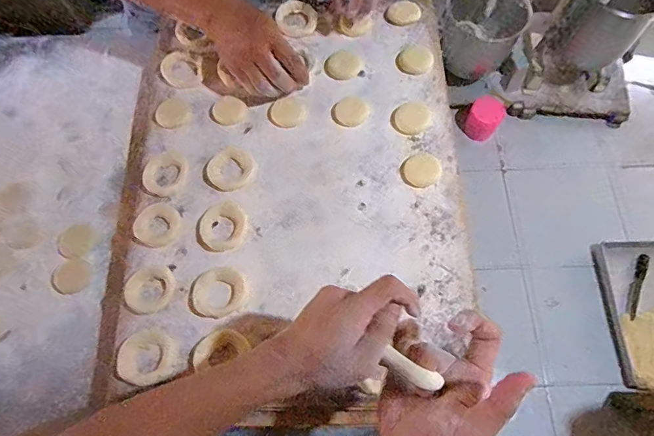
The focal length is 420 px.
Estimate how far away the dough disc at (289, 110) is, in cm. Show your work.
Edges: (267, 112), (306, 112)
Real span across the line of sight ≈ 5.5 cm
Apparent span = 306 - 267 = 39 px
Distance from the camera = focal length · real span / apparent span = 420 · 5.5 / 39 = 59.2 cm
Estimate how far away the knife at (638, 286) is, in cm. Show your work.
Edges: (646, 254), (630, 319)
Real span across the line of sight ≈ 23.3 cm
Apparent span = √((646 - 630)² + (319 - 254)²) = 67 px
Distance from the camera = focal length · real span / apparent span = 420 · 23.3 / 67 = 146.1 cm
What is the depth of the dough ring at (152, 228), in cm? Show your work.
Edges: (132, 225), (181, 225)
Real span across the line of sight ≈ 6.1 cm
Apparent span = 181 - 132 = 49 px
Distance from the camera = focal length · real span / apparent span = 420 · 6.1 / 49 = 52.3 cm
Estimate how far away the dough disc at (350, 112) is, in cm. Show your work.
Edges: (331, 112), (370, 112)
Real span across the line of sight ≈ 5.4 cm
Apparent span = 370 - 331 = 39 px
Distance from the camera = focal length · real span / apparent span = 420 · 5.4 / 39 = 58.2 cm
